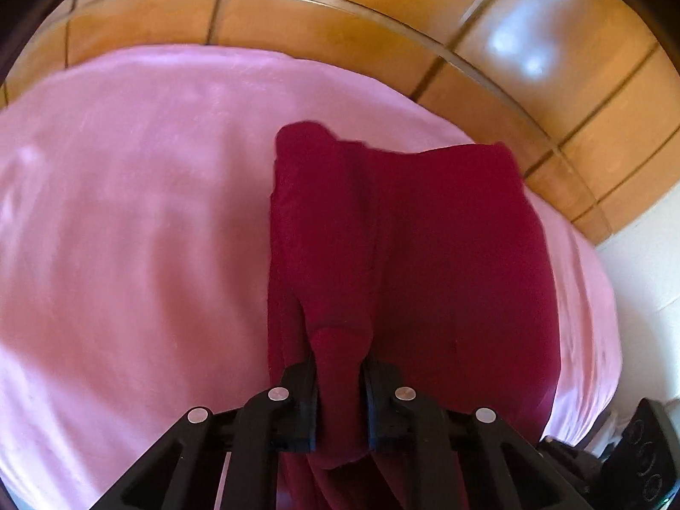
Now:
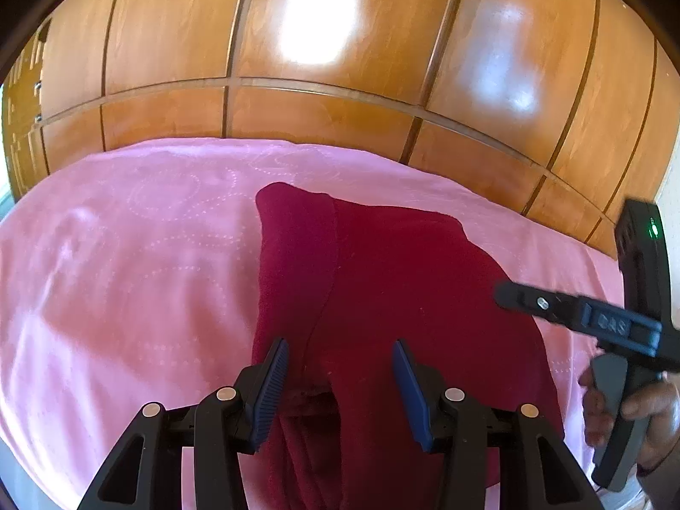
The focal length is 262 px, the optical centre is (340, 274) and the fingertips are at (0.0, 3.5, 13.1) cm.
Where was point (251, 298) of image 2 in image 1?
[243, 272]
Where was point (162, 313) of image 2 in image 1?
[124, 299]
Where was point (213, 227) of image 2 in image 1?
[188, 160]
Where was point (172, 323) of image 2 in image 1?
[140, 315]
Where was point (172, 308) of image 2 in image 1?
[137, 290]
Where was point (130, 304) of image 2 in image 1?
[83, 286]
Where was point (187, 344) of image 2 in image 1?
[164, 350]
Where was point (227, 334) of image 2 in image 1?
[216, 330]
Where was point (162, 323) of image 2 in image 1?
[126, 316]
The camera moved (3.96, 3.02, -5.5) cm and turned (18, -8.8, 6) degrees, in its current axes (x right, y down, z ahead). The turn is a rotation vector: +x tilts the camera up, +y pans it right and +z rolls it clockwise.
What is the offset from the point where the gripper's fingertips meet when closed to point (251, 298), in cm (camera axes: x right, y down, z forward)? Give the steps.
Match in image 1: (243, 272)
Lens distortion: small
Corrected for the turn = (243, 272) rotated by (-18, 8.8, -6) degrees = (288, 364)
Parallax in y = 364 - 298 = 66 px
Pixels from centre = 364 - 274 = 90 px
Depth = (focal length * move down - pixels from centre * move ahead) / parallax = (262 * 3.02 - 90 * (-5.5)) / 66 = (791.24 - (-495)) / 66 = 1286.24 / 66 = 19.5 cm
Right of the camera ~ -6.9 cm
Down from the camera ~ 1.9 cm
Offset = (right, down, depth) - fingertips = (-6.9, 1.9, 19.5) - (0.0, 3.5, 13.1) = (-6.9, -1.6, 6.4) cm
Would closing now pinch that exact spot? no
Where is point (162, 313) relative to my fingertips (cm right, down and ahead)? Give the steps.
Match in image 1: (124, 299)
Lens distortion: noticeable, but triangulation still works here
Corrected for the turn = (124, 299) rotated by (-18, 8.8, -6) degrees = (177, 401)
Parallax in y = 401 - 313 = 88 px
Pixels from centre = 401 - 274 = 127 px
Depth = (focal length * move down - pixels from centre * move ahead) / parallax = (262 * 3.02 - 127 * (-5.5)) / 88 = (791.24 - (-698.5)) / 88 = 1489.74 / 88 = 16.9 cm
Right of the camera ~ -14.0 cm
Down from the camera ~ 3.1 cm
Offset = (right, down, depth) - fingertips = (-14.0, 3.1, 16.9) - (0.0, 3.5, 13.1) = (-14.0, -0.4, 3.8) cm
Would closing now pinch that exact spot? no
